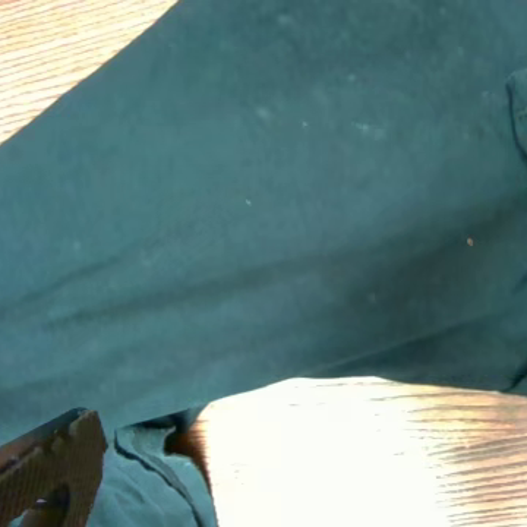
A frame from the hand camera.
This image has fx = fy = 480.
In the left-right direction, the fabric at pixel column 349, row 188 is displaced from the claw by 1.2 cm to the right.
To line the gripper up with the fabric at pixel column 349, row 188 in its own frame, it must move 0.5 cm up.
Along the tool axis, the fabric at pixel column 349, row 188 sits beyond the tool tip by 16.3 cm.
